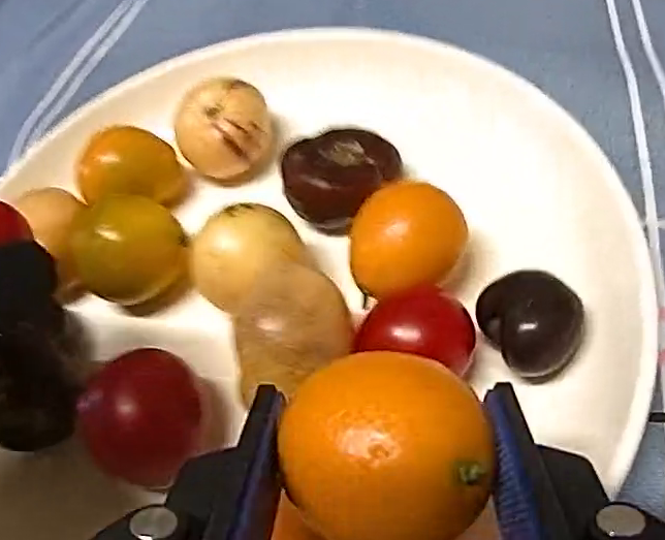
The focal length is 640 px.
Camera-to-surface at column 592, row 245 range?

About 175 millimetres

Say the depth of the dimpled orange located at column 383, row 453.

About 96 millimetres

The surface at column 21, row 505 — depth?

About 184 millimetres

